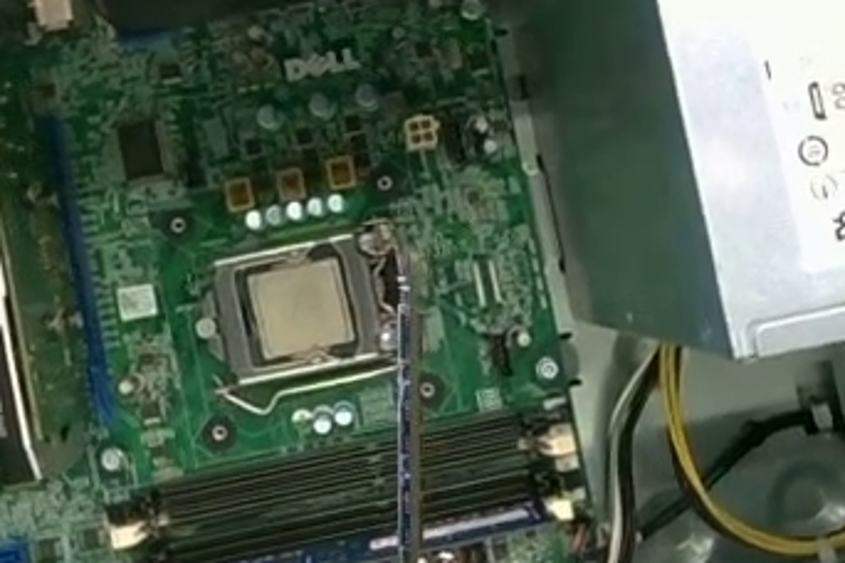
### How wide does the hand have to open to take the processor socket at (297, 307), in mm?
Best guess: 55 mm.

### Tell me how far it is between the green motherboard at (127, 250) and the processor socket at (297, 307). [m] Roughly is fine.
They're about 0.06 m apart.

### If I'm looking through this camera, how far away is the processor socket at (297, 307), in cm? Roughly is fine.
Its depth is about 34 cm.

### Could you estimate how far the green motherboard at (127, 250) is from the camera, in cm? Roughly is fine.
I'd say 35 cm.

